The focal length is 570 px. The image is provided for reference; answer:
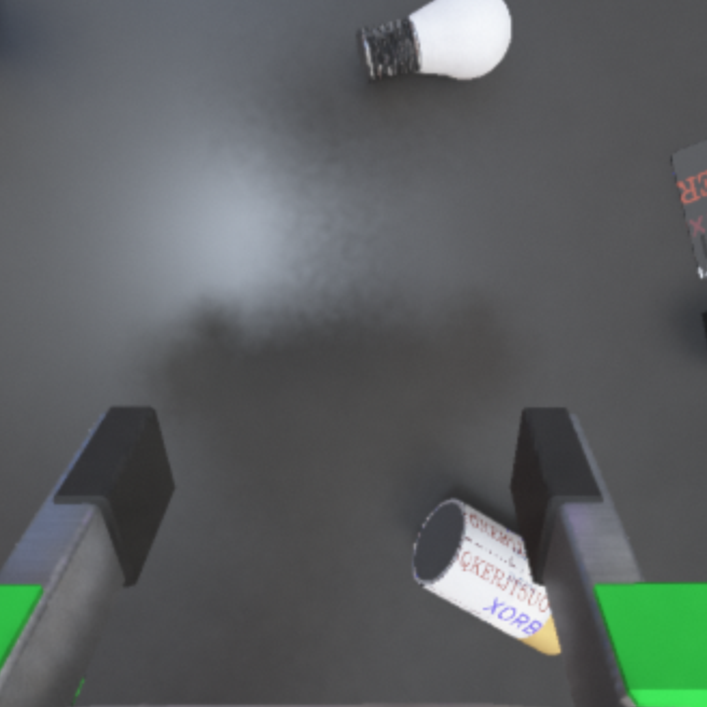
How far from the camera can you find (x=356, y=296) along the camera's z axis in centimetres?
20.9

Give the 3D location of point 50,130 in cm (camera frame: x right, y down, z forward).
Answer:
(-9.7, -7.3, 18.4)

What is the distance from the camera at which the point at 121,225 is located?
0.194 m

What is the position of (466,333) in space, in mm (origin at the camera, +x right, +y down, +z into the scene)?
(44, -8, 217)

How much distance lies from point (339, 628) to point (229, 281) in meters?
0.149

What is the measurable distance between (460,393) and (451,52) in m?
0.124

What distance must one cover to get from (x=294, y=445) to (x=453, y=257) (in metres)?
0.093

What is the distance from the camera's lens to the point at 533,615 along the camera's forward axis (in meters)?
0.216

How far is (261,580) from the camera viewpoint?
0.238 meters

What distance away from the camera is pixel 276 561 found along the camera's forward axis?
237mm

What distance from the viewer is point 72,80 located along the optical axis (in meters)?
0.180

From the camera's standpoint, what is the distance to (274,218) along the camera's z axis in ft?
0.650

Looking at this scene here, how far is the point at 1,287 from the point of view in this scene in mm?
197

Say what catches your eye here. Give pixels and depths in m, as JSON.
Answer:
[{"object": "battery", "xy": [483, 574], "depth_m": 0.209}, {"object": "bulb", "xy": [440, 37], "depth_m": 0.163}]
